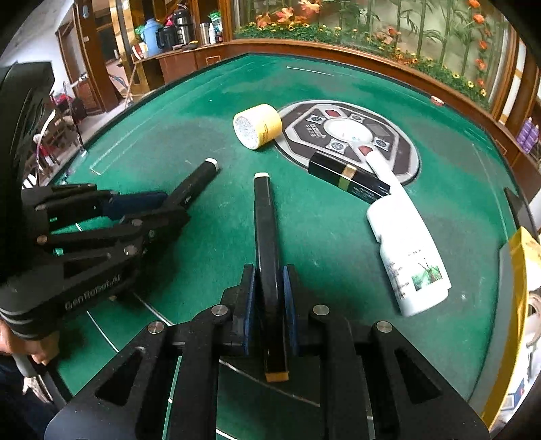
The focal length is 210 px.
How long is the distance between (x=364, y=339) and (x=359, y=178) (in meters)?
0.128

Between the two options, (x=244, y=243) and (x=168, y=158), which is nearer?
(x=244, y=243)

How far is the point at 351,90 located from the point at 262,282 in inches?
14.97

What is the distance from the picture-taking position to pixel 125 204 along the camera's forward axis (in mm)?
128

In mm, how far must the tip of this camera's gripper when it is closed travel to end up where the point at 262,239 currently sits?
26

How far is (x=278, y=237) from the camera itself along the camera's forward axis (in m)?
0.135

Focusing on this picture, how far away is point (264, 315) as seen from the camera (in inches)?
4.08

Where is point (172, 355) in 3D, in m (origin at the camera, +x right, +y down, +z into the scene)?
(-0.036, 0.051, 0.062)

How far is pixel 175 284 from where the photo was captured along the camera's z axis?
127 mm

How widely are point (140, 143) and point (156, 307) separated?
22.2cm

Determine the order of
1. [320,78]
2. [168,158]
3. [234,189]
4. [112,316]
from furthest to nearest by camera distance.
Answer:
[320,78], [168,158], [234,189], [112,316]

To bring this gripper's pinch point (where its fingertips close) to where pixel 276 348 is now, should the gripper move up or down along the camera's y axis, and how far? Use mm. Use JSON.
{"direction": "down", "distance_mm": 29}

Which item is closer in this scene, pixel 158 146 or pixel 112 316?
pixel 112 316

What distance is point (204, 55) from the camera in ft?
3.440

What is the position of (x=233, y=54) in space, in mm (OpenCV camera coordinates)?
(-233, -1119, 1059)

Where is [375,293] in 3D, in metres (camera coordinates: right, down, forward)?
(0.072, 0.048, 0.120)

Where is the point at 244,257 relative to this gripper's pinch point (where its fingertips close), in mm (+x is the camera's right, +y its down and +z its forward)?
(-16, -12, 9)

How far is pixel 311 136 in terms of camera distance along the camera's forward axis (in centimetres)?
21.6

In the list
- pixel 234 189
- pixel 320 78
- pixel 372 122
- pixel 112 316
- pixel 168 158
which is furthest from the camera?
pixel 320 78

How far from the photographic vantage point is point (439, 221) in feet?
0.491

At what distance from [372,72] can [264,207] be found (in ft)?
1.828

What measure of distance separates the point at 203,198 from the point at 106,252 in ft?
0.332

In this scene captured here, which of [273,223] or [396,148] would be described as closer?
[273,223]

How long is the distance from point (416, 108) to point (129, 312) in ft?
1.754

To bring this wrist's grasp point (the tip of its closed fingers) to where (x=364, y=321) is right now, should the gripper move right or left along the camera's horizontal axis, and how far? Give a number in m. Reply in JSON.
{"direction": "right", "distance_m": 0.060}

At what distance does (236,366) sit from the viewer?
98mm

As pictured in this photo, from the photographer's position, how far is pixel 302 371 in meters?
0.096
